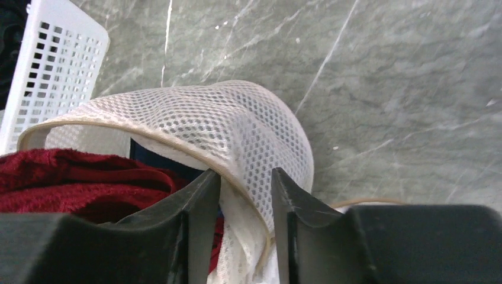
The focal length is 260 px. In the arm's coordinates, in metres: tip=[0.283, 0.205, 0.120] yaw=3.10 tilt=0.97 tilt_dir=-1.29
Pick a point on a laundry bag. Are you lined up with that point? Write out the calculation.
Laundry bag: pixel (220, 126)
Spot straight below the gripper: (250, 172)
Gap right in the image: about -0.017 m
Gap up in the image: about 0.027 m
Image right, in the arm's axes = (cos(yaw), sin(yaw)) = (cos(3.10), sin(3.10)) = (-0.999, 0.042)
Image up, in the arm's axes = (-sin(yaw), cos(yaw)) = (-0.042, -0.999)
Move = gap right * image right + gap up * image up = -0.017 * (-0.999, 0.042) + 0.027 * (-0.042, -0.999) = (0.016, -0.028) m
Target = tip + move = (0.283, 0.205) + (0.016, -0.028) = (0.299, 0.177) m
Distance to move = sqrt(0.016^2 + (-0.028)^2) = 0.032 m
Lined up (within 0.02 m)? 0.032 >= 0.02, so no
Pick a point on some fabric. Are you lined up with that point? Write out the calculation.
Fabric: pixel (51, 189)
Spot straight below the gripper: (250, 172)
Gap right in the image: about -0.060 m
Gap up in the image: about -0.003 m
Image right, in the arm's axes = (cos(yaw), sin(yaw)) = (cos(3.10), sin(3.10)) = (-0.999, 0.042)
Image up, in the arm's axes = (-sin(yaw), cos(yaw)) = (-0.042, -0.999)
Move = gap right * image right + gap up * image up = -0.060 * (-0.999, 0.042) + (-0.003) * (-0.042, -0.999) = (0.060, 0.000) m
Target = tip + move = (0.283, 0.205) + (0.060, 0.000) = (0.343, 0.205) m
Distance to move = sqrt(0.060^2 + 0.000^2) = 0.060 m
Lined up (within 0.02 m)? 0.060 >= 0.02, so no
